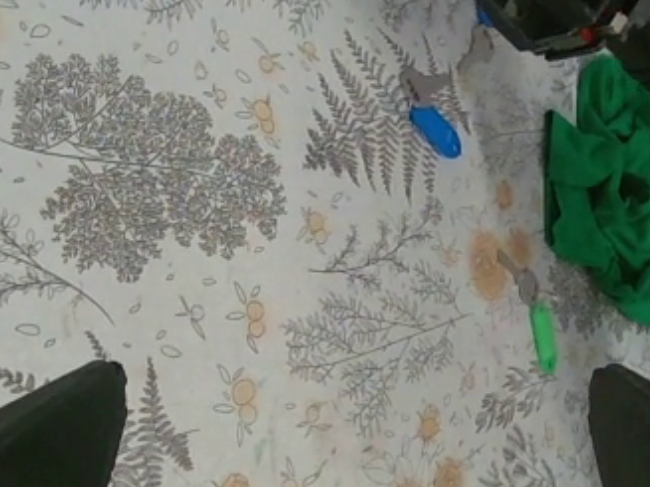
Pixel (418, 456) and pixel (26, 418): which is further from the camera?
Pixel (418, 456)
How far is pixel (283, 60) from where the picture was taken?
38.8 cm
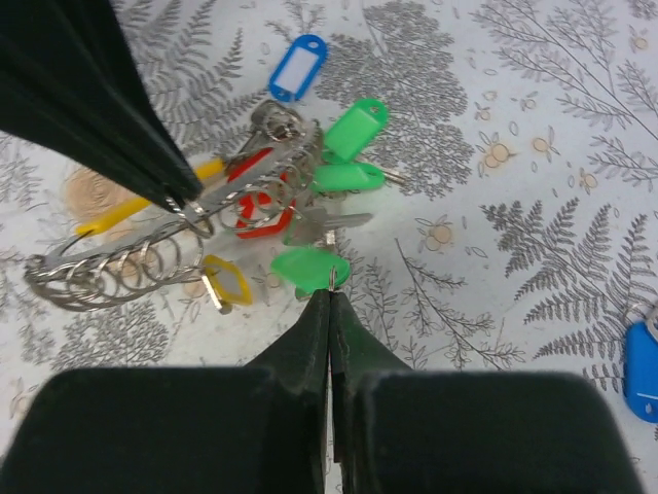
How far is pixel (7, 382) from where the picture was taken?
20.3 cm
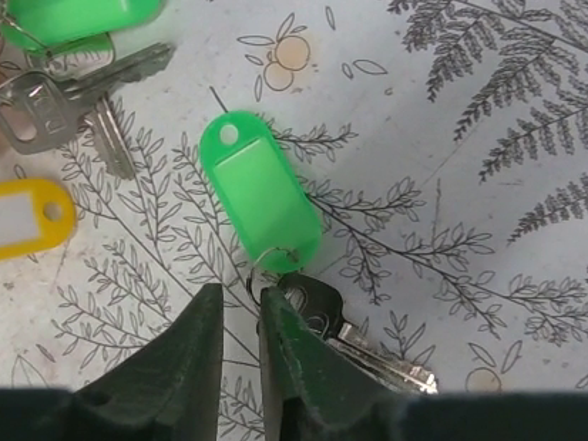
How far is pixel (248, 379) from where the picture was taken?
16.0 cm
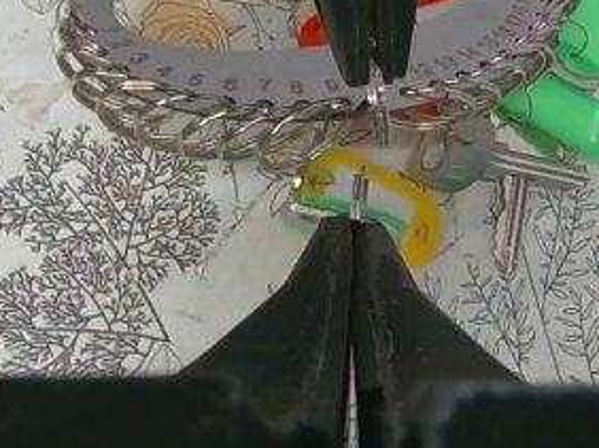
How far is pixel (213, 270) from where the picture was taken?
22.3 cm
